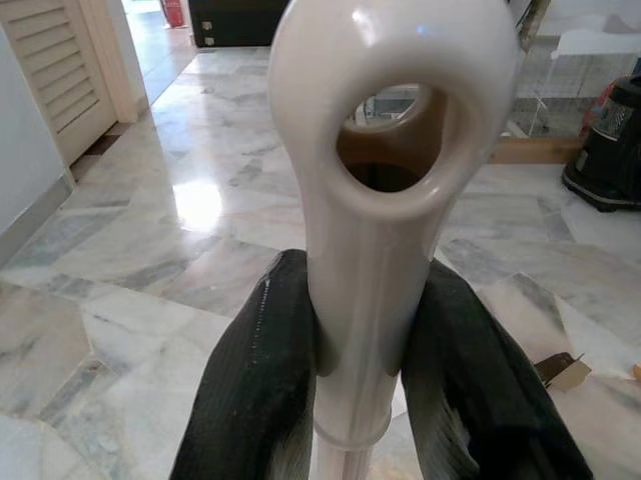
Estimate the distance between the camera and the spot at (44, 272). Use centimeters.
127.6

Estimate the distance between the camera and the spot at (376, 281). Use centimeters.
6.6

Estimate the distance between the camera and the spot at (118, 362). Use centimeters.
100.5

